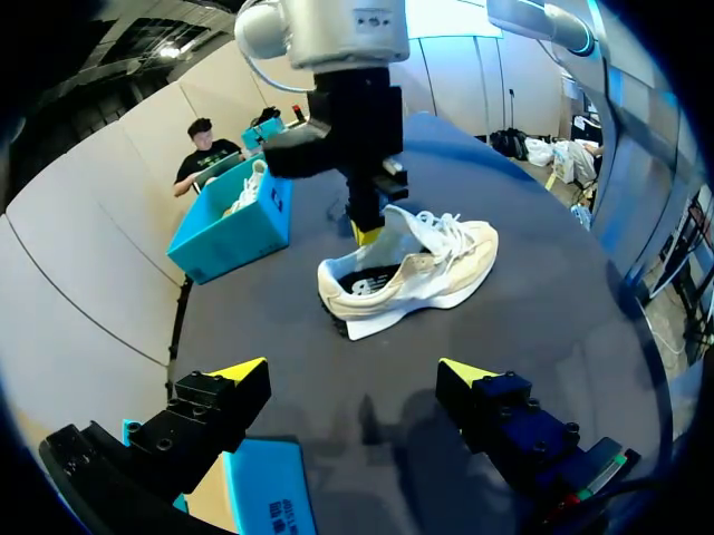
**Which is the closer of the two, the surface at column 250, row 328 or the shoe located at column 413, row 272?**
The shoe located at column 413, row 272.

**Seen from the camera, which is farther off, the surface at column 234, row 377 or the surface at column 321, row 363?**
The surface at column 321, row 363.

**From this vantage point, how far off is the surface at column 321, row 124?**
15.6 centimeters.

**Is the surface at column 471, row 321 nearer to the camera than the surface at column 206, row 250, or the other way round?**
The surface at column 471, row 321.

